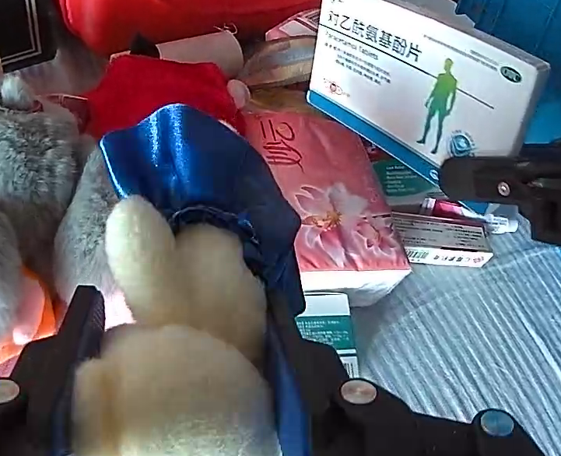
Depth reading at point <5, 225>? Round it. The distance from the camera to point <5, 225> comes out to 17 centimetres.
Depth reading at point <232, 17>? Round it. The distance from the camera to point <232, 17> comes out to 37 centimetres.
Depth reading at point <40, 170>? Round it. The distance from the camera to point <40, 170> comes out to 19 centimetres.
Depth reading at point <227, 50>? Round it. The distance from the camera to point <227, 50> comes out to 36 centimetres.
